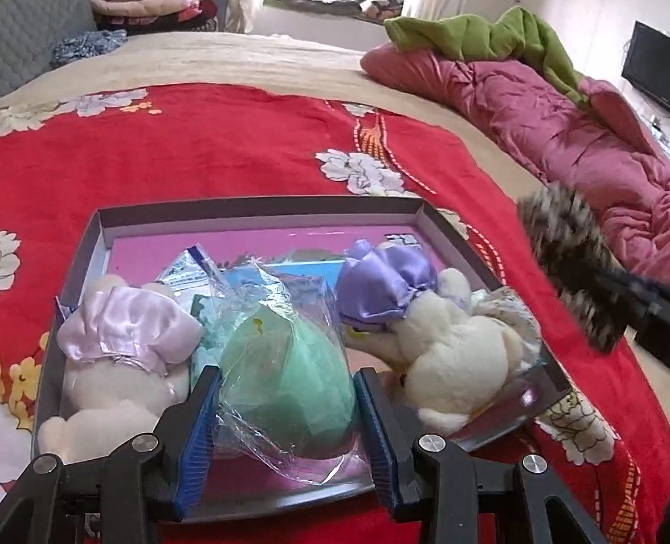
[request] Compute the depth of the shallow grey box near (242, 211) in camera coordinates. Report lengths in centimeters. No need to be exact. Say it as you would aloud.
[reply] Twenty-eight centimetres
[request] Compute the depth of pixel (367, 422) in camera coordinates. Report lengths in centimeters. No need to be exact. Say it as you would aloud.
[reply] Ten centimetres
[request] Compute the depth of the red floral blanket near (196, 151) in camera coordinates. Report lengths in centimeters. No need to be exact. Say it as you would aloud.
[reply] Thirty-seven centimetres
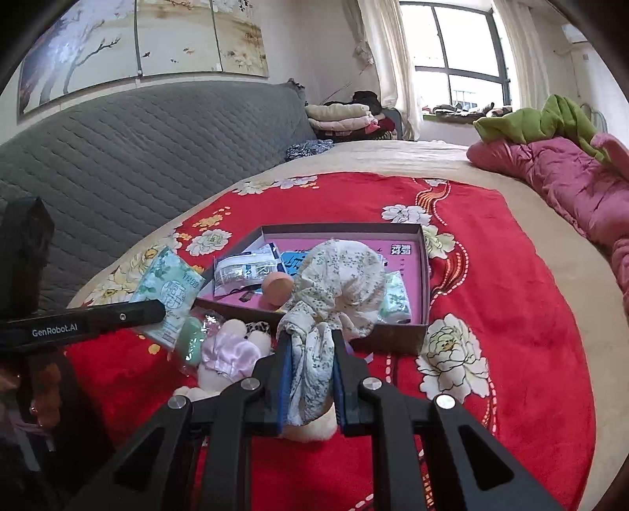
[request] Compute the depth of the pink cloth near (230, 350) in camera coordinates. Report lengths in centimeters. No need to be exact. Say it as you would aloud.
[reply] Nineteen centimetres
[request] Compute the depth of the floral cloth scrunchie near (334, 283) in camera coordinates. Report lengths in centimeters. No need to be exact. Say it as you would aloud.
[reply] Thirteen centimetres
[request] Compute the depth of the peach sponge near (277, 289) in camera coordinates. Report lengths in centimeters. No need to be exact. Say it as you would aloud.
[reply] Twenty-eight centimetres
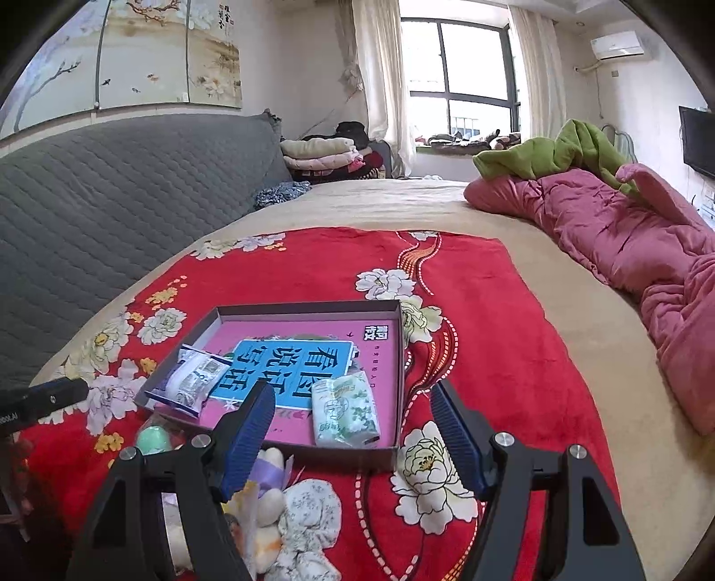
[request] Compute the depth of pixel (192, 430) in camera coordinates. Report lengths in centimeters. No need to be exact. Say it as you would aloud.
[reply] Twenty-two centimetres
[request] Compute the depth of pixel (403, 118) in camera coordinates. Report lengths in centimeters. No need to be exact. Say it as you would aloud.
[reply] Two hundred seven centimetres
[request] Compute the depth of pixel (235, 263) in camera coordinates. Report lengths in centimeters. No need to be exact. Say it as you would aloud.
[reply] Sixty-one centimetres
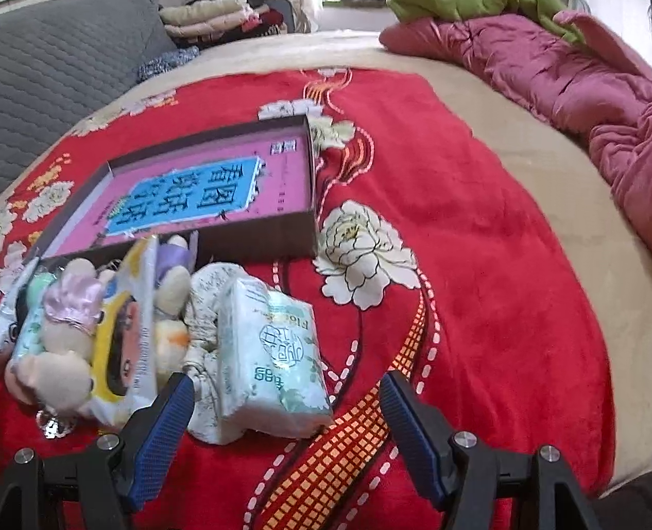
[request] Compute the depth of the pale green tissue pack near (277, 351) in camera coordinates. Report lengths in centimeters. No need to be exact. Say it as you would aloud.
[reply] Fourteen centimetres
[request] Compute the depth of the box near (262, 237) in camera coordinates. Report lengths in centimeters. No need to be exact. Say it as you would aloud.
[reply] Twenty-two centimetres
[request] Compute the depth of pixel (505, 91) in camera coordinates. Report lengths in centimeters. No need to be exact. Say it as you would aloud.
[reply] Fifty-nine centimetres
